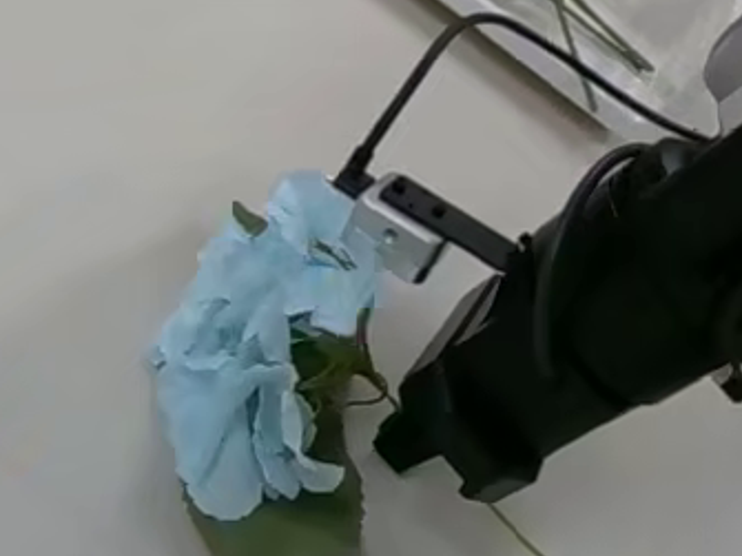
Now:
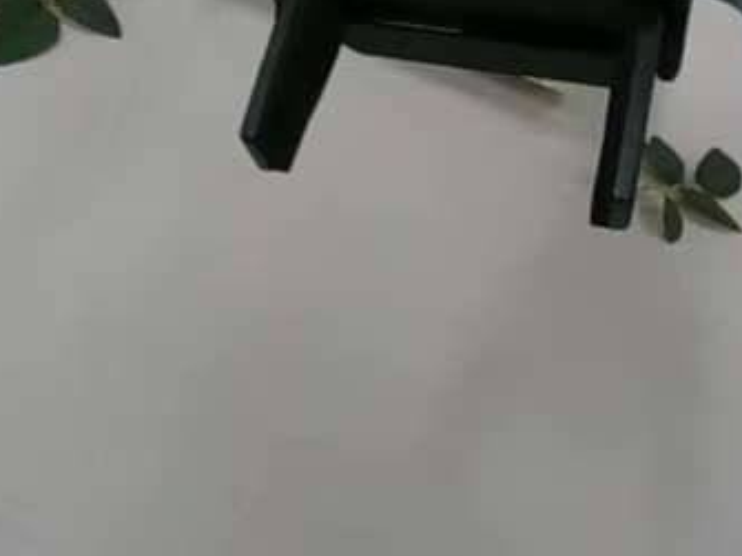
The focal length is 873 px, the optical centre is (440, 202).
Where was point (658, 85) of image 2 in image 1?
hidden
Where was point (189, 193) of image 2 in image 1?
[216, 125]
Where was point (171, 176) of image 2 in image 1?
[204, 102]
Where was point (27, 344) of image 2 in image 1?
[12, 229]
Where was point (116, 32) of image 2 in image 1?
out of view
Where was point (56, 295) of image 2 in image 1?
[55, 188]
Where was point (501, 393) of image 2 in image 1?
hidden
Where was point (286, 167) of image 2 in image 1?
moved
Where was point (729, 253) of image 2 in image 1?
hidden
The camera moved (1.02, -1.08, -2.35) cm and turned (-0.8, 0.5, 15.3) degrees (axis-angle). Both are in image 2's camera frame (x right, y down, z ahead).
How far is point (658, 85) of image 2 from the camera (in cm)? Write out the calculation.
Same point in image 1: hidden, so can't triangulate
Depth ≈ 83.8 cm
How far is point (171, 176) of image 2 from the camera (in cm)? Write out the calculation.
Same point in image 1: (204, 102)
Lens distortion: small
Without the rotation = (204, 102) rotated by (0.8, -0.5, -15.3) degrees = (176, 157)
Disparity in y = 157 - 176 = -19 px
Pixels from centre = 157 - 202 = -45 px
Depth = (focal length * move down - pixels from centre * move ahead) / disparity = (873 * (-1.08) - (-45) * (-2.35)) / (-19) = (-942.84 - 105.75) / (-19) = -1048.59 / (-19) = 55.2 cm
